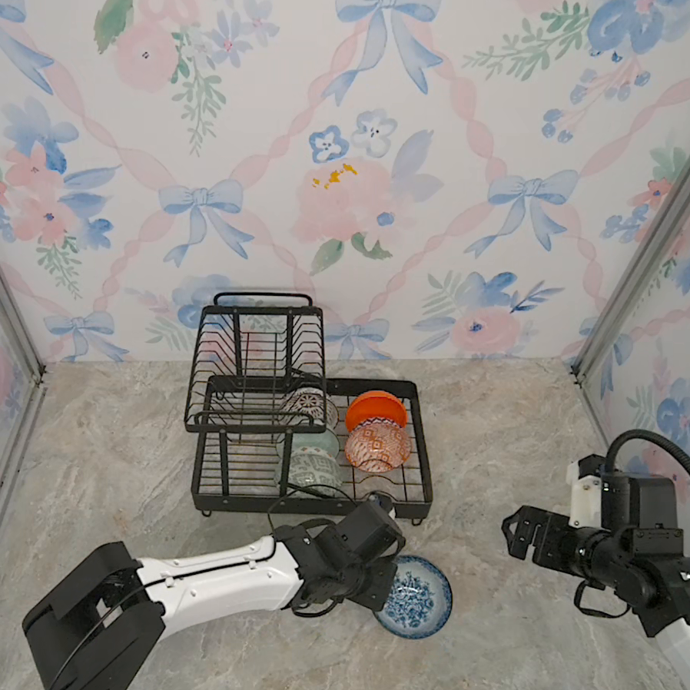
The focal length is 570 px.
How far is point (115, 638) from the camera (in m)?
0.45
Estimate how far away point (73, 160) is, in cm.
92.2
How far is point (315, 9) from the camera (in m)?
0.78
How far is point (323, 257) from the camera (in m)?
1.07
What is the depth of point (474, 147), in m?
0.92
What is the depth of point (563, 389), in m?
1.20
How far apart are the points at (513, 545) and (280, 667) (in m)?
0.38
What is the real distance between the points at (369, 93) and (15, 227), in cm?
63.6
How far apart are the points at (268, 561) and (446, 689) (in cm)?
42.9
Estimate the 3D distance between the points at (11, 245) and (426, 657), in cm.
98.8
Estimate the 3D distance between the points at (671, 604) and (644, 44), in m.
0.77
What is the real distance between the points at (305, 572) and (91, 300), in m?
0.78
